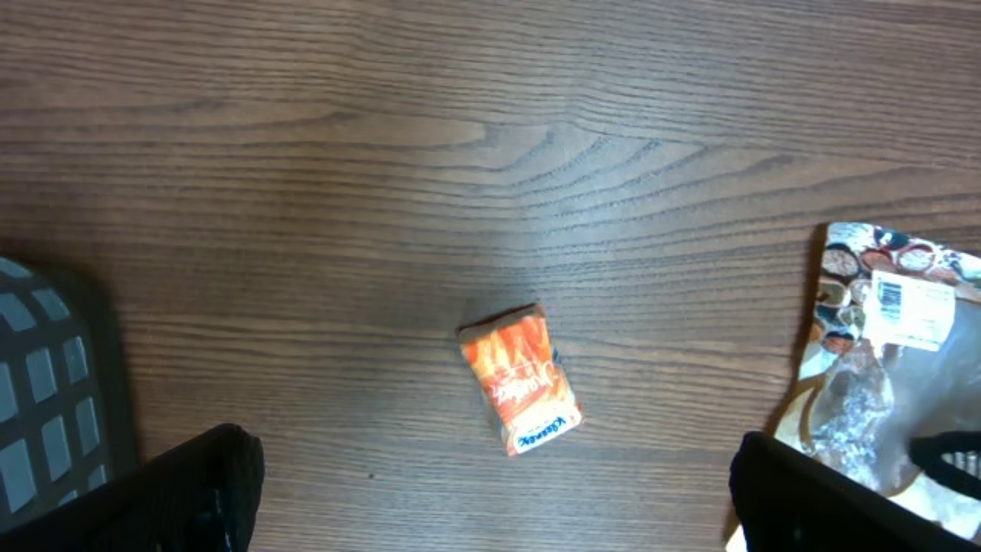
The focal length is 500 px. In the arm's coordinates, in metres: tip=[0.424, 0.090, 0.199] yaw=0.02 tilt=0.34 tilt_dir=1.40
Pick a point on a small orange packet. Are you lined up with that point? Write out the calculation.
Small orange packet: pixel (506, 345)
Going straight down, the gripper lands at: (467, 292)
Gap right in the image ≈ 0.020 m
Gap up in the image ≈ -0.025 m
Image right, in the arm's axes = (cos(yaw), sin(yaw)) = (cos(0.02), sin(0.02)) = (1.000, 0.020)
Image up, in the arm's axes = (-sin(yaw), cos(yaw)) = (-0.020, 1.000)
Move = gap right × image right + gap up × image up = 0.020 × (1.000, 0.020) + (-0.025) × (-0.020, 1.000) = (0.021, -0.025) m
New position = tip + move = (0.424, 0.090) + (0.021, -0.025) = (0.445, 0.065) m
Length of the move = √(0.021² + (-0.025)²) = 0.033 m
Lined up (within 0.02 m)? 0.033 ≥ 0.02, so no
